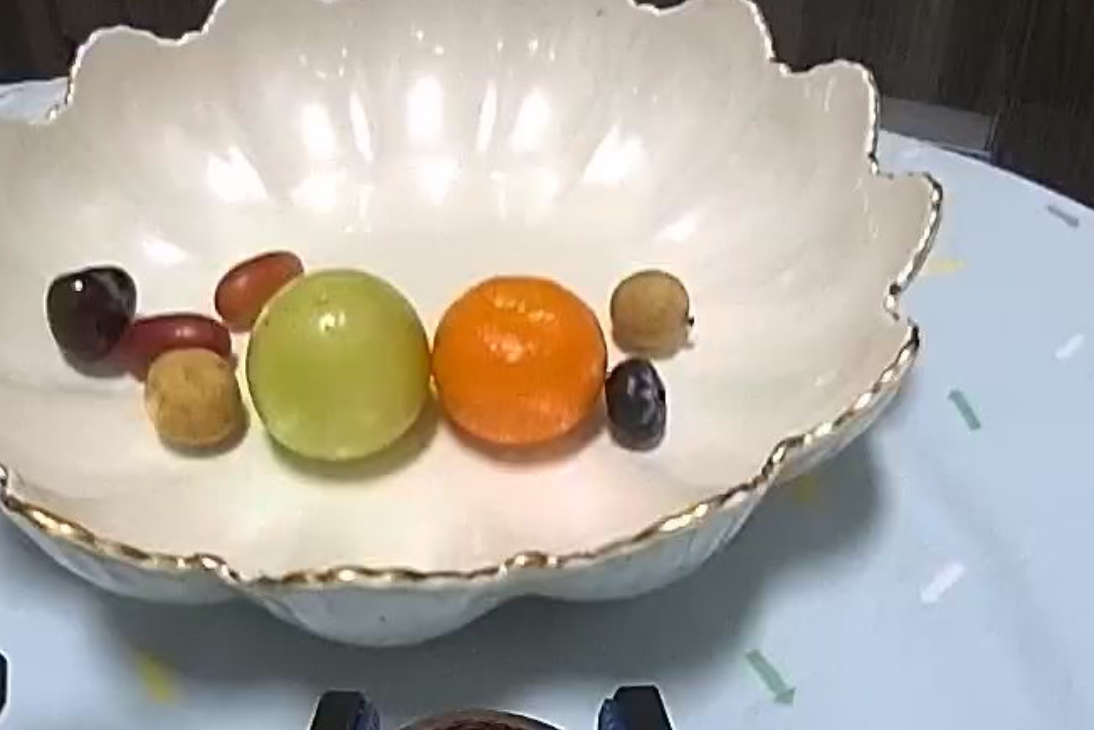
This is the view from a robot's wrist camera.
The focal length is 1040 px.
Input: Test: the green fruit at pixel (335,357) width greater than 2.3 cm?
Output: Yes.
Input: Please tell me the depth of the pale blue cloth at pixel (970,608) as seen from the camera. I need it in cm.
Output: 23.5 cm.
